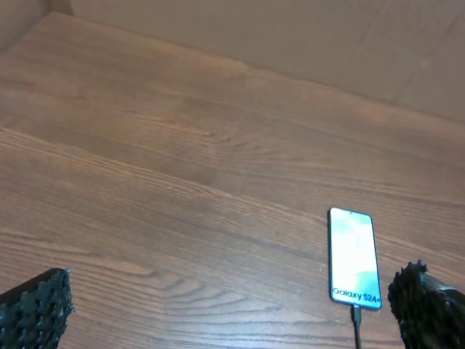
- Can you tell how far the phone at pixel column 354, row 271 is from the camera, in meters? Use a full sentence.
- The phone at pixel column 354, row 271 lies at roughly 0.479 m from the camera.
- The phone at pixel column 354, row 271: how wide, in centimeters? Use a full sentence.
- The span of the phone at pixel column 354, row 271 from edge to edge is 7.4 cm.
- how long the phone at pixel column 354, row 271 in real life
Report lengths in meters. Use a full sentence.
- The longest measurement of the phone at pixel column 354, row 271 is around 0.152 m.
